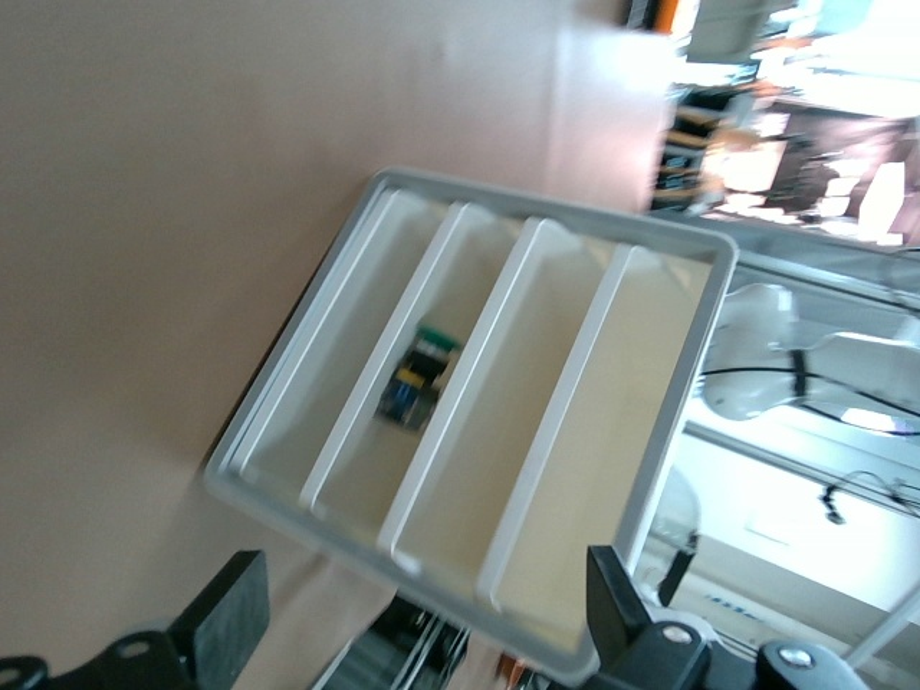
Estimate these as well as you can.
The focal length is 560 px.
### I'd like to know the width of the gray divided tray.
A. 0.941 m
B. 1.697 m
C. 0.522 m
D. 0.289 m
D

